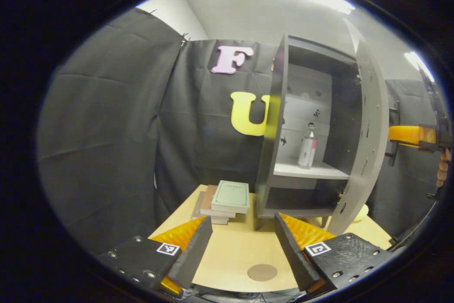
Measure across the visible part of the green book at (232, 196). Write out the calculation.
Real size ≈ 17.0 cm
Edges: (214, 194), (249, 199)
Size in the image = √((249 - 214)² + (199 - 194)²) = 35 px
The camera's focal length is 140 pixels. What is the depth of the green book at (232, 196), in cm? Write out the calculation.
Distance = focal length × real size / size in the image = 140 × 17.0 / 35 = 68.0 cm
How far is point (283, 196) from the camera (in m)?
0.640
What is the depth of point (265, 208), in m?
0.529
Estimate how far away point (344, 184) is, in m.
0.476
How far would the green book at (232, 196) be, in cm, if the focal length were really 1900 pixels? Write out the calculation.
Distance = focal length × real size / size in the image = 1900 × 17.0 / 35 = 922.9 cm
